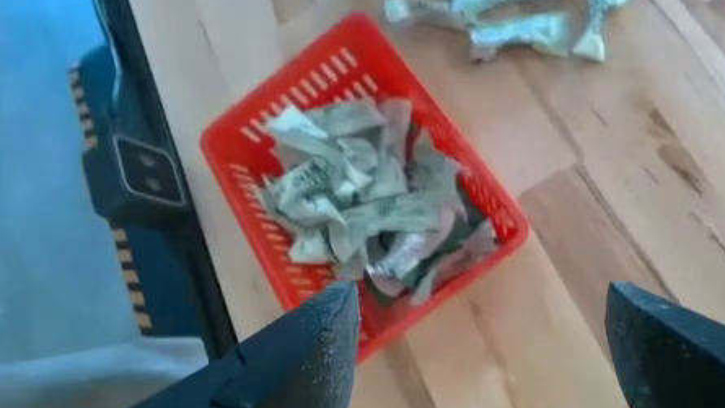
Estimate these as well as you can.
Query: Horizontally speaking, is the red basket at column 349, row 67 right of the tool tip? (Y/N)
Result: N.
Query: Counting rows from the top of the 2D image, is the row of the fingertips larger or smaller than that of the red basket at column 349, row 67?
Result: Larger.
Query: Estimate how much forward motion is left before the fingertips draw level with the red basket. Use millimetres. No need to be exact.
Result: 209
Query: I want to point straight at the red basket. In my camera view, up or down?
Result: up
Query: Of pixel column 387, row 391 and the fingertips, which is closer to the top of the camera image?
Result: The fingertips.
